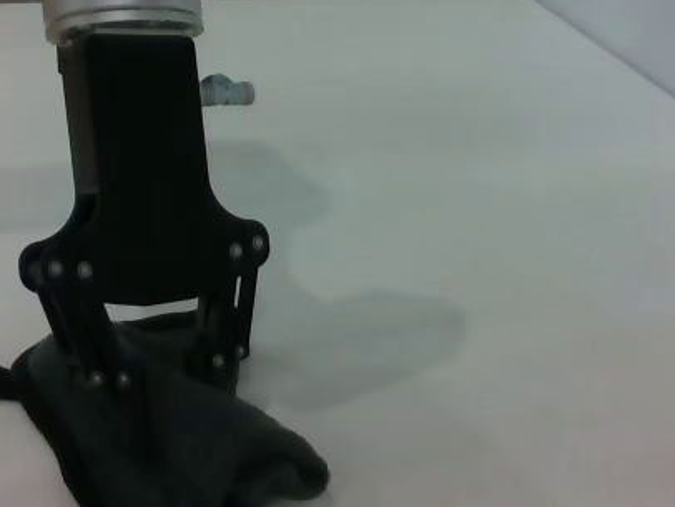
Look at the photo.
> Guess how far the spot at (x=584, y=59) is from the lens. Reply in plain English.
The spot at (x=584, y=59) sits about 0.729 m away.
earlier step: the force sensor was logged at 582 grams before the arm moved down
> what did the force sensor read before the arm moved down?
582 grams
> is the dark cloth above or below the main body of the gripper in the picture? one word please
below
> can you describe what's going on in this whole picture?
a black robot gripper with jointed fingers reaches down from the top left, with its fingertips at a dark, crumpled piece of fabric. the surface around it is pale and mostly empty, with soft shadows falling across it.
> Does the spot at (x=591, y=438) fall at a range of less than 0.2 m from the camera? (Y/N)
N
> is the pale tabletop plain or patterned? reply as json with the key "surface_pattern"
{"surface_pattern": "plain"}
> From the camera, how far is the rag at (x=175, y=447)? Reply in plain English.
The depth is 0.347 m.
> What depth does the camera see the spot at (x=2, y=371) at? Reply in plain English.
Roughly 0.399 m.
